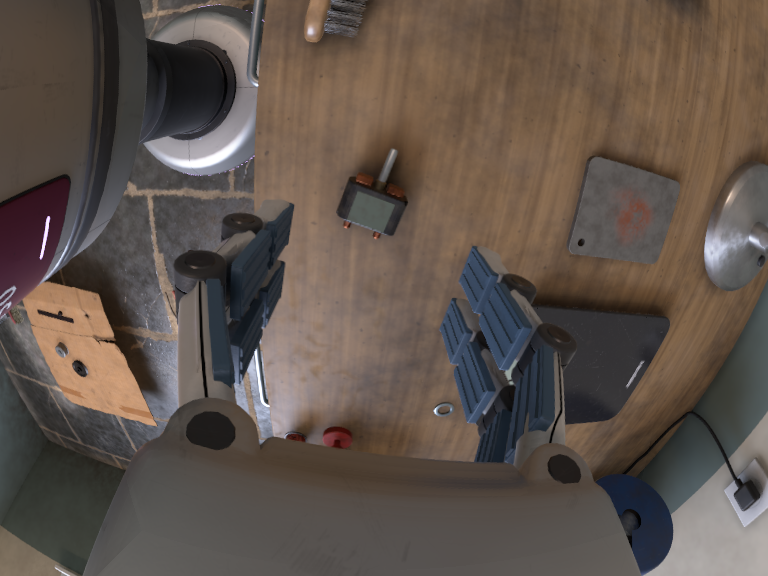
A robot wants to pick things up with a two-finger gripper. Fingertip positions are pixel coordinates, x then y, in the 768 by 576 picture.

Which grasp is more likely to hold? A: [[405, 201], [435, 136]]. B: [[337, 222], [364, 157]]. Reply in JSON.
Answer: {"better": "B", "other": "finger_hits_object"}

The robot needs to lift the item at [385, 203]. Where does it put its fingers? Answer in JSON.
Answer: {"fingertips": [[322, 177], [427, 205]]}

